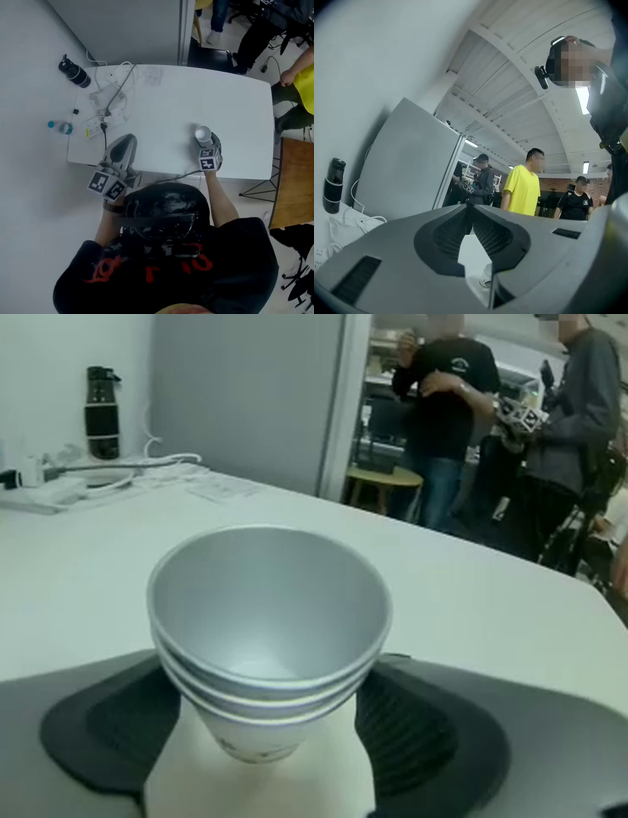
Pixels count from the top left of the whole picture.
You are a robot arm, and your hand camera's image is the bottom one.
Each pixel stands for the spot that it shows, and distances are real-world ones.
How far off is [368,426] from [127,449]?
2.56 meters

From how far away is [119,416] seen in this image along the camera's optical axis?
1.685 feet

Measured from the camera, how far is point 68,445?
34.6cm

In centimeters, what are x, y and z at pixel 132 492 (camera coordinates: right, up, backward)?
(-31.6, 12.4, -36.3)

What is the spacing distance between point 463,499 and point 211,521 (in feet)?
6.24

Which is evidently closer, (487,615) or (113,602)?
(113,602)

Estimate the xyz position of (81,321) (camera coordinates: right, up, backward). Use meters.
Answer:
(-0.545, 0.591, -0.287)

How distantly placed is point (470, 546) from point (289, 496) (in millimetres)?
348

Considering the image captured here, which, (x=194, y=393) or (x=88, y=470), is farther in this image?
(x=194, y=393)

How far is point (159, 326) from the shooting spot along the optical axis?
416mm

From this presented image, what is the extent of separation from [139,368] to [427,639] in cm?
91.5

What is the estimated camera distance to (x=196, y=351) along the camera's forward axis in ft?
1.48

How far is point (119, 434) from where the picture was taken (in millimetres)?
501

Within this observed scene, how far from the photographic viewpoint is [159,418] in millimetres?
554

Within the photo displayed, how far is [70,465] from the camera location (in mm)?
335

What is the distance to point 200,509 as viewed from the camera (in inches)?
14.17

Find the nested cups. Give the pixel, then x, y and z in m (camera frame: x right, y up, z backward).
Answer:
(269, 629), at (-0.019, -0.028, -0.110)

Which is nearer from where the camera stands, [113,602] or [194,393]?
[113,602]
